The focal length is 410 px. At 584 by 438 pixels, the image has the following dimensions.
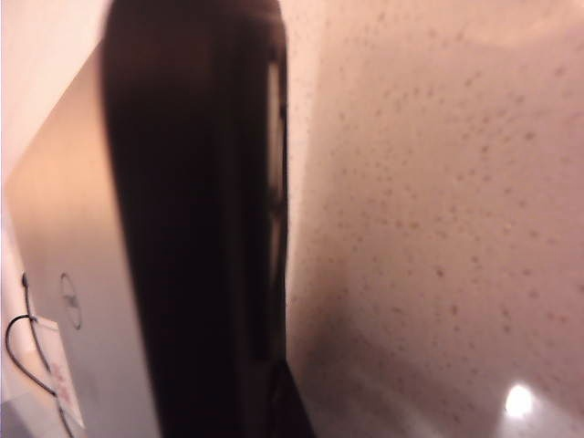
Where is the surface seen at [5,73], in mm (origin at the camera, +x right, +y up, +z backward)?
(-292, 144, -414)

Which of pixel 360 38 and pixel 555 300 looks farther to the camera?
pixel 360 38

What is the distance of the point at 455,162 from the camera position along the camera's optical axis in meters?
0.094

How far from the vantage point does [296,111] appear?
128 millimetres

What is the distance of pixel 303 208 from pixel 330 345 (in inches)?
1.71

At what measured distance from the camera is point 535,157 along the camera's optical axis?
0.269 ft

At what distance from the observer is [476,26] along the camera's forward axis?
0.282 ft

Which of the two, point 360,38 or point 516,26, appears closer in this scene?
point 516,26

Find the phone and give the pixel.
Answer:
(201, 228)

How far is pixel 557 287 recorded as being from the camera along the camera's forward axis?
0.271 feet

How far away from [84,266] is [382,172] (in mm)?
213

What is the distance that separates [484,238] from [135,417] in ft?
0.716

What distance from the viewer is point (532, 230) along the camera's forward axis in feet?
0.277

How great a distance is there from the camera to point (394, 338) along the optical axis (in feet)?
0.368

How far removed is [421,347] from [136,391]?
17.2cm

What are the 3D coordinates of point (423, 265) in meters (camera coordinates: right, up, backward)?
(0.031, -0.012, -0.103)

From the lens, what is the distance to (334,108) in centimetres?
11.7
